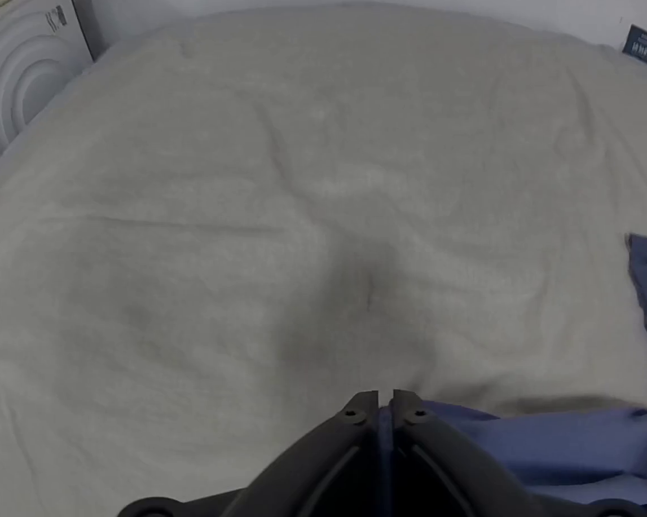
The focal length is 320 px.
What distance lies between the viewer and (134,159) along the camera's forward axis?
0.333 meters

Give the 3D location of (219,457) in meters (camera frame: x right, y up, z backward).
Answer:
(-0.069, -0.122, -0.171)

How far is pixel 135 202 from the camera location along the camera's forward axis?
293 millimetres

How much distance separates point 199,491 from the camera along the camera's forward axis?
15.9cm

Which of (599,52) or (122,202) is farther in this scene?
(599,52)

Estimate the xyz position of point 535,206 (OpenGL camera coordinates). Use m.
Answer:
(0.189, 0.048, -0.243)

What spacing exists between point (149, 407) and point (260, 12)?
86.8 cm

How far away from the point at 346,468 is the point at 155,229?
0.266 metres

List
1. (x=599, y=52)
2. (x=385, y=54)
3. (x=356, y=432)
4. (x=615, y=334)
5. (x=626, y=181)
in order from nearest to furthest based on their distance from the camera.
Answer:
(x=356, y=432)
(x=615, y=334)
(x=626, y=181)
(x=385, y=54)
(x=599, y=52)

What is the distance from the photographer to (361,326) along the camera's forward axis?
206 mm

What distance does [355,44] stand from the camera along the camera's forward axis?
0.462 meters

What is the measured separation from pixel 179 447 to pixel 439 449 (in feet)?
0.591

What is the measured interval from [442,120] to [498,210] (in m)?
0.134

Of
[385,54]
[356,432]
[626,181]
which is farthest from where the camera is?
[385,54]

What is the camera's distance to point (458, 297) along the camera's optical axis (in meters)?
0.208

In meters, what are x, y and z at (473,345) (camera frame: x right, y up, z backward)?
(0.097, -0.058, -0.189)

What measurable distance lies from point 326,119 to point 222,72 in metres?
0.238

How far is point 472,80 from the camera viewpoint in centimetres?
37.2

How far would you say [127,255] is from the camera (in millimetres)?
260

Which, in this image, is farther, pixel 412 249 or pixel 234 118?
pixel 234 118

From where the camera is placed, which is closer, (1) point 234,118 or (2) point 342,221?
(2) point 342,221

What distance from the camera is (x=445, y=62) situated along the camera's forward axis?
40.8 cm
